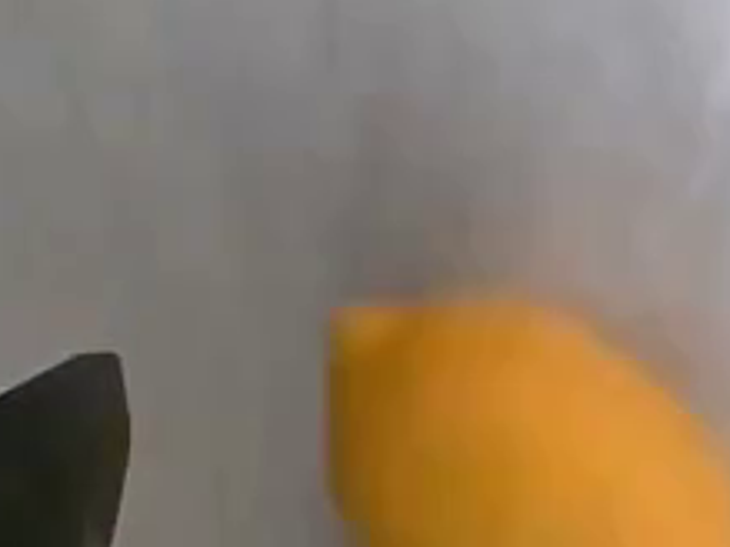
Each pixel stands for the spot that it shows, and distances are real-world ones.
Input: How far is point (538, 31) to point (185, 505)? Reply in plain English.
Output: 116 mm
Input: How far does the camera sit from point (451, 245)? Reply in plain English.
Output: Somewhere near 197 mm.
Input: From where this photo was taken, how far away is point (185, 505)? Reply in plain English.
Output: It's about 222 mm away.
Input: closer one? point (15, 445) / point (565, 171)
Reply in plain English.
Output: Point (15, 445) is the nearer one.
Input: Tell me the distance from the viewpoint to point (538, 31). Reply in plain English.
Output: 185 mm or so.
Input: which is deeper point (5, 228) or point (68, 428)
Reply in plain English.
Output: Point (5, 228), I'd say.
